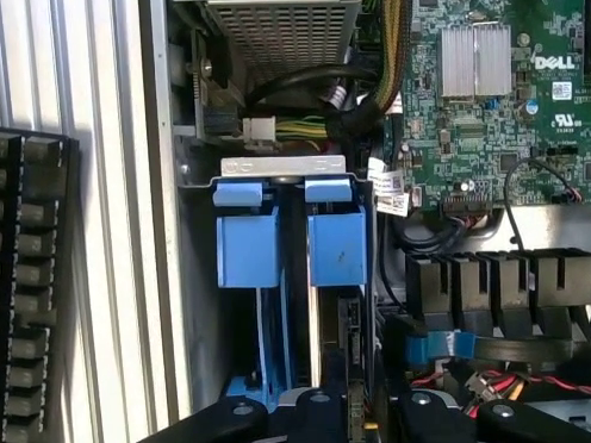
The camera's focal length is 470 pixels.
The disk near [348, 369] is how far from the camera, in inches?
7.1

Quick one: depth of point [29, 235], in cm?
30.0

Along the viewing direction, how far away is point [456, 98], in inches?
11.6

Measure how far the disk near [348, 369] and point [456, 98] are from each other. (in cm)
19.7

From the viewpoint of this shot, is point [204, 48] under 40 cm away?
Yes

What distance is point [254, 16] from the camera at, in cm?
16.9

